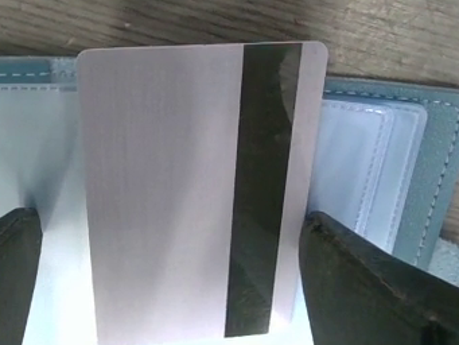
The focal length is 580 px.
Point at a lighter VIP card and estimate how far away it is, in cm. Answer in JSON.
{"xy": [198, 112], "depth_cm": 13.1}
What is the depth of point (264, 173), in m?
0.14
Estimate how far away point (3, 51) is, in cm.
13.6
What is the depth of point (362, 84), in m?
0.13
